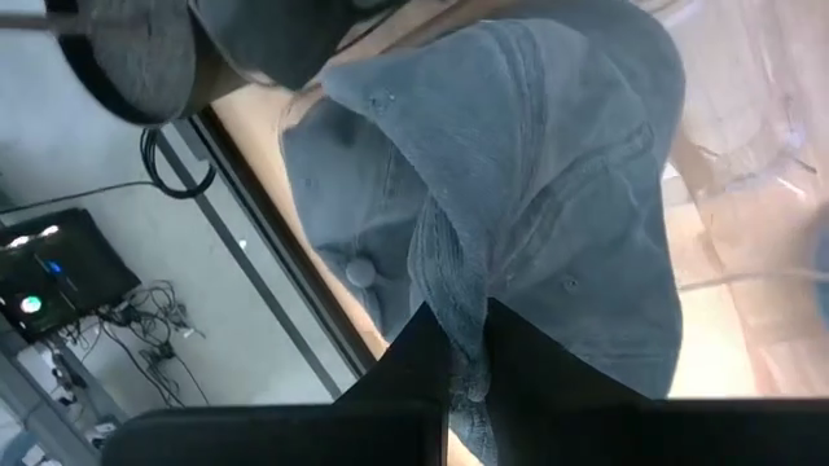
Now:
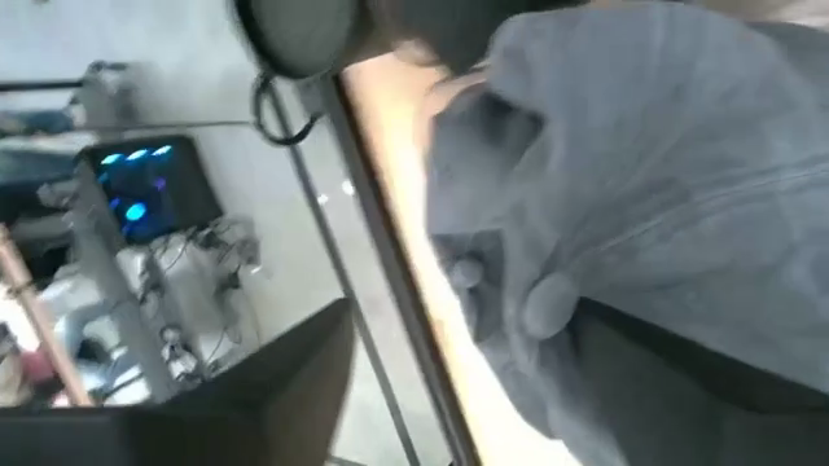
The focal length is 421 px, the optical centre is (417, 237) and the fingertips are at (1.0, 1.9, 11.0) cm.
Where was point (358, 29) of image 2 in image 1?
[202, 63]
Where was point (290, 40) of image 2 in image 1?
[144, 88]
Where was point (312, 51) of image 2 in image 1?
[168, 93]
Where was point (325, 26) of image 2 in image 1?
[175, 67]
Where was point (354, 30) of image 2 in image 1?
[202, 66]
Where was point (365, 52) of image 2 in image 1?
[222, 86]
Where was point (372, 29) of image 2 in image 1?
[220, 62]
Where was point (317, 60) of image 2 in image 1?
[175, 101]
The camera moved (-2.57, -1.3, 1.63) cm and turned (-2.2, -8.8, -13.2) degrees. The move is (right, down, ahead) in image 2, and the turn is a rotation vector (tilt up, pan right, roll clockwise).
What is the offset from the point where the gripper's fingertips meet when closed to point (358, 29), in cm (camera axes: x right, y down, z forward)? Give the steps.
Match in image 1: (202, 63)
Lens distortion: small
Without the rotation = (202, 63) rotated by (2.2, 8.8, 13.2) degrees = (319, 18)
Disparity in x = 319 - 358 = -39 px
Pixels from centre = 319 - 417 = -98 px
Depth = (focal length · move right - pixels from centre · move ahead) / disparity = (421 · (-2.57) - (-98) · 1.63) / (-39) = (-1081.97 - (-159.74)) / (-39) = -922.23 / (-39) = 23.6 cm
Right of the camera ≈ -3.4 cm
Down from the camera ≈ -11.8 cm
Offset = (right, down, depth) - fingertips = (-3.4, -11.8, 23.6) - (1.0, 1.9, 11.0) = (-4.4, -13.7, 12.6) cm
Between the fingers? no
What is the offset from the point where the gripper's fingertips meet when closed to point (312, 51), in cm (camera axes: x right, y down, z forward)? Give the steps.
Match in image 1: (168, 93)
Lens distortion: small, but the parallax is too slight for a reliable depth
Depth ≈ 27.1 cm
Right of the camera = (x - centre x) · depth / focal length = (312 - 417) · 27.1 / 421 = -6.8 cm
Down from the camera = (y - centre y) · depth / focal length = (51 - 237) · 27.1 / 421 = -12.0 cm
Offset = (right, down, depth) - fingertips = (-6.8, -12.0, 27.1) - (1.0, 1.9, 11.0) = (-7.8, -13.9, 16.1) cm
Between the fingers? no
